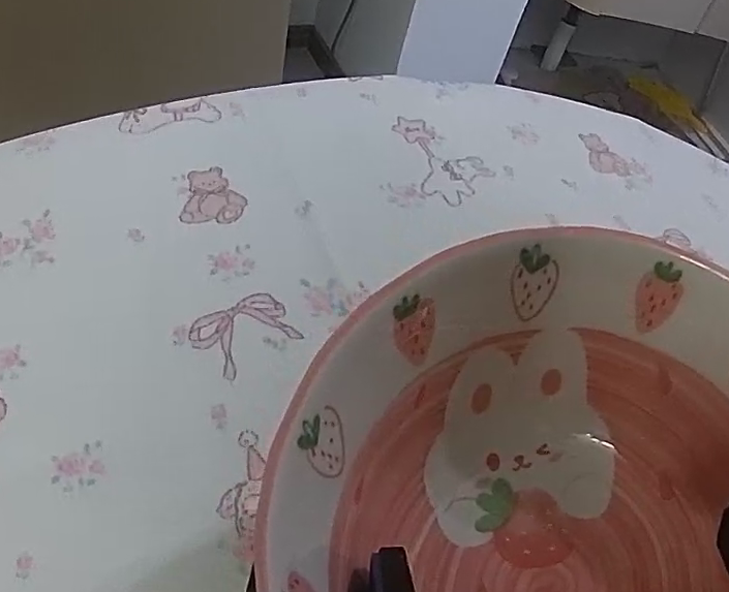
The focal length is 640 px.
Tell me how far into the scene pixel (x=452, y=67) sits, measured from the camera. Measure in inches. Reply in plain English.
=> From where the picture was taken, pixel (x=452, y=67) is about 47.9 in away.
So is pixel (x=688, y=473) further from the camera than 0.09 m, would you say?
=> yes
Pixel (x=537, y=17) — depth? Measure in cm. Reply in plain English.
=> The z-distance from the camera to pixel (x=537, y=17) is 166.3 cm.
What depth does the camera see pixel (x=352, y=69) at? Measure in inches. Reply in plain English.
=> In camera coordinates, pixel (x=352, y=69) has a depth of 53.5 in.
